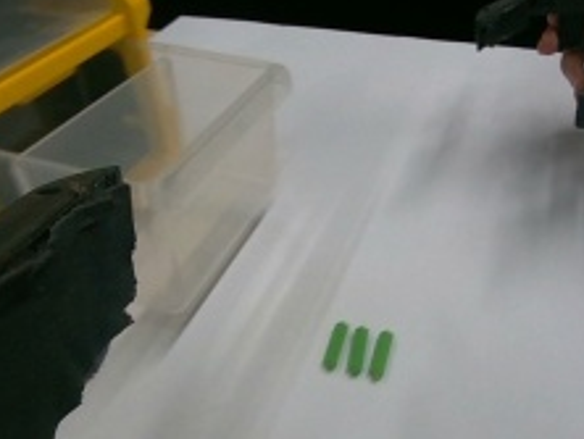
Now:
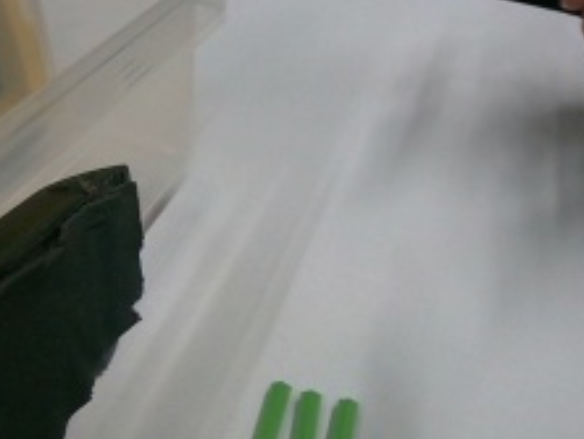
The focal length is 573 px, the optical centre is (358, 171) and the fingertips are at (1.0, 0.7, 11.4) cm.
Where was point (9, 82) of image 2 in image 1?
[154, 145]
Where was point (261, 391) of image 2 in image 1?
[329, 329]
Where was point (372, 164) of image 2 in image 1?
[407, 184]
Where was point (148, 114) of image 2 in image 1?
[247, 156]
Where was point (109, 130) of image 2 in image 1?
[221, 172]
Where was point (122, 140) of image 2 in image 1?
[229, 178]
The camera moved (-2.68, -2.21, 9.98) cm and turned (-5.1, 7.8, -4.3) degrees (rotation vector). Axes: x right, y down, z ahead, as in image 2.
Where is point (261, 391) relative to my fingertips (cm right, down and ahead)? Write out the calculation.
Match in image 1: (329, 329)
Lens distortion: small
Corrected for the turn = (329, 329) rotated by (5.1, -7.8, 4.3) degrees = (241, 272)
Parallax in y = 272 - 391 = -119 px
Pixels from centre = 272 - 171 = 101 px
Depth = (focal length * move down - pixels from centre * move ahead) / parallax = (573 * (-2.21) - 101 * 9.98) / (-119) = (-1266.33 - 1007.98) / (-119) = -2274.31 / (-119) = 19.1 cm
Right of the camera = (x - centre x) * depth / focal length = (261 - 358) * 19.1 / 573 = -3.2 cm
Down from the camera = (y - centre y) * depth / focal length = (391 - 171) * 19.1 / 573 = 7.3 cm
From the fingertips = (right, down, depth) - fingertips = (-3.2, 7.3, 19.1) - (1.0, 0.7, 11.4) = (-4.2, 6.6, 7.7) cm
Would the fingertips close on that exact spot? no
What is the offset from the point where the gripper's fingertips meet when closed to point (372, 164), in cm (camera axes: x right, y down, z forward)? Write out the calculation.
Match in image 1: (407, 184)
Lens distortion: small
Corrected for the turn = (407, 184) rotated by (5.1, -7.8, 4.3) degrees = (330, 134)
Parallax in x = 330 - 372 = -42 px
Pixels from centre = 330 - 358 = -28 px
Depth = (focal length * move right - pixels from centre * move ahead) / parallax = (573 * (-2.68) - (-28) * 9.98) / (-42) = (-1535.64 - (-279.44)) / (-42) = -1256.2 / (-42) = 29.9 cm
Right of the camera = (x - centre x) * depth / focal length = (372 - 358) * 29.9 / 573 = 0.7 cm
Down from the camera = (y - centre y) * depth / focal length = (164 - 171) * 29.9 / 573 = -0.4 cm
From the fingertips = (right, down, depth) - fingertips = (0.7, -0.4, 29.9) - (1.0, 0.7, 11.4) = (-0.3, -1.1, 18.5) cm
Would the fingertips close on that exact spot? no
